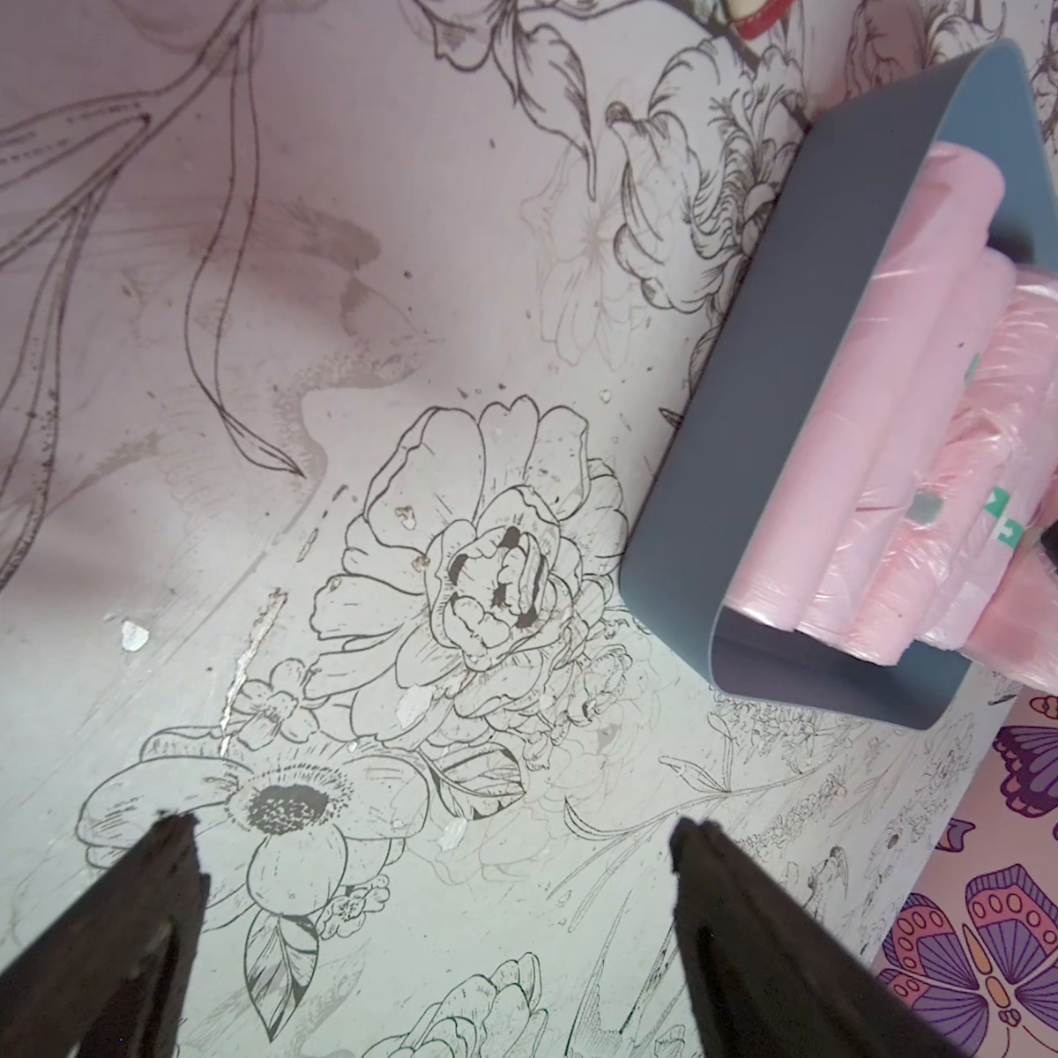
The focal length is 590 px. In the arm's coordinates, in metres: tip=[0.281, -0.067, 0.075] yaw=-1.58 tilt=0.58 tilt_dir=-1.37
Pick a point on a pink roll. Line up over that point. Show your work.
Pink roll: at (937, 240)
Where the gripper would land: (302, 654)
Gap right in the image ≈ 0.167 m
Gap up in the image ≈ 0.090 m
Image right, in the arm's axes = (cos(yaw), sin(yaw)) = (cos(-1.58), sin(-1.58)) = (-0.009, -1.000)
Image up, in the arm's axes = (-sin(yaw), cos(yaw)) = (1.000, -0.009)
Move = gap right × image right + gap up × image up = 0.167 × (-0.009, -1.000) + 0.090 × (1.000, -0.009) = (0.088, -0.168) m
Goal = tip + move = (0.281, -0.067) + (0.088, -0.168) = (0.369, -0.235) m
Distance to move = √(0.088² + (-0.168)²) = 0.190 m
Lined up already (within 0.02 m)? 0.190 ≥ 0.02, so no
